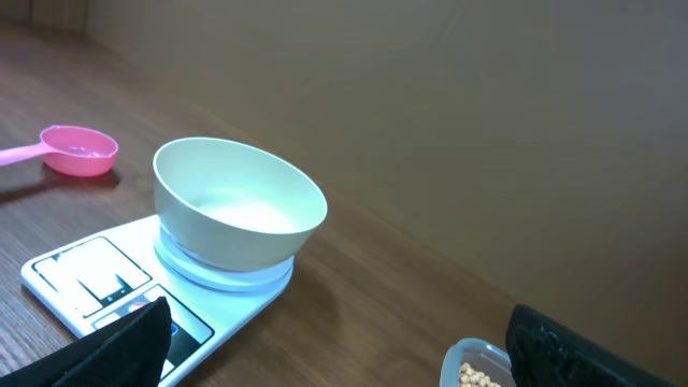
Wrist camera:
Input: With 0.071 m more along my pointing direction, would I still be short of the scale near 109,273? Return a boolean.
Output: True
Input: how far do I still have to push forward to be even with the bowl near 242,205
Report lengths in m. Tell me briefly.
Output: Around 0.284 m to go.
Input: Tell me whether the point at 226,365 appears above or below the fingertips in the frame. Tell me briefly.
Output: The point at 226,365 appears below the fingertips in the frame.
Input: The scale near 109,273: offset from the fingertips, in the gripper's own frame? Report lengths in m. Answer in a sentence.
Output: The gripper should go 0.188 m left, 0.104 m down and 0.154 m forward.
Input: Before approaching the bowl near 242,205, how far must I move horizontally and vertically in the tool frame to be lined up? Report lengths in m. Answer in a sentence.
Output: To line the gripper up with the bowl near 242,205 in its own frame, it should move 0.114 m left and 0.108 m down.
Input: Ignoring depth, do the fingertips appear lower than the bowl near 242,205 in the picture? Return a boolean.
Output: True.
